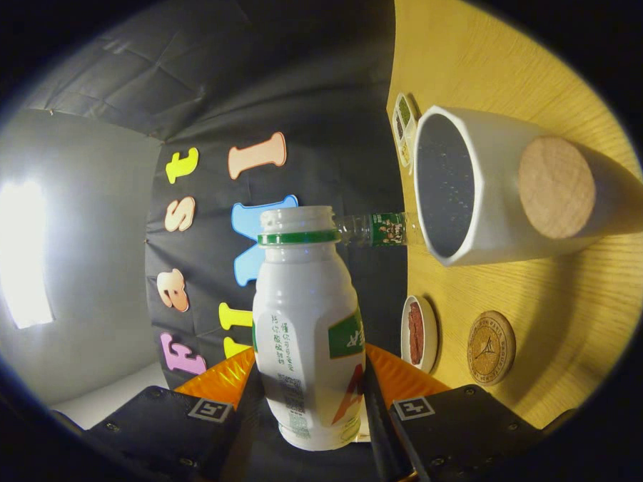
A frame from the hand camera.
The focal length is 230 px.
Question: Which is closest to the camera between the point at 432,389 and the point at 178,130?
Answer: the point at 432,389

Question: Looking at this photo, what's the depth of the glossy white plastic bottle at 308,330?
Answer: 86 millimetres

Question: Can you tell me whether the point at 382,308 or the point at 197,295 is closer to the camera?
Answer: the point at 382,308

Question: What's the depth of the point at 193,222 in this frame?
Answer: 915 millimetres

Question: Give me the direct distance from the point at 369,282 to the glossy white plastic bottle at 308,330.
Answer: 662 millimetres

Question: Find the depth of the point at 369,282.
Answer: 720 millimetres

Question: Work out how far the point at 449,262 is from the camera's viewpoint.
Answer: 88 millimetres

